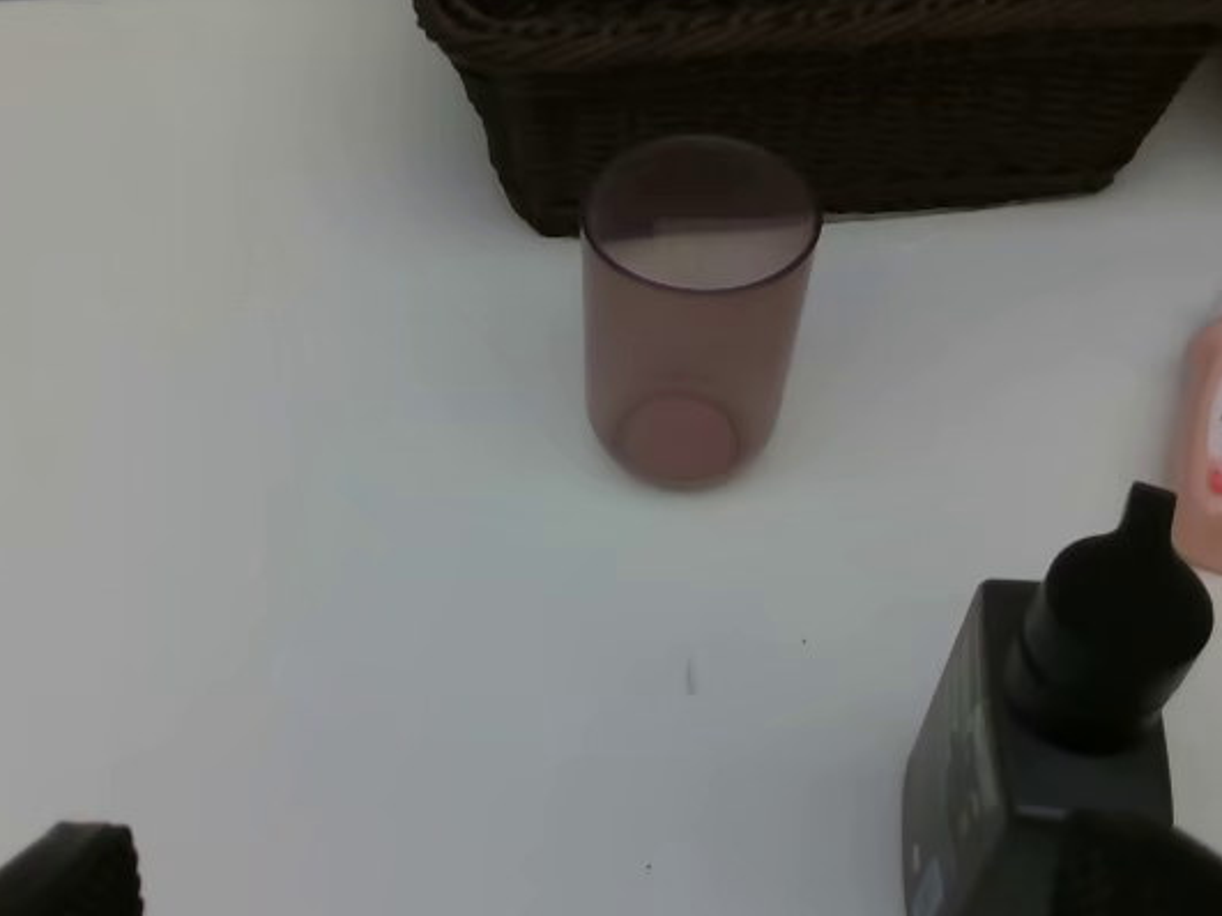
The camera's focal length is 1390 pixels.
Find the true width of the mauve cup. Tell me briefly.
Maybe 61 millimeters.
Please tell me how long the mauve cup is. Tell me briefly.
104 millimeters, roughly.
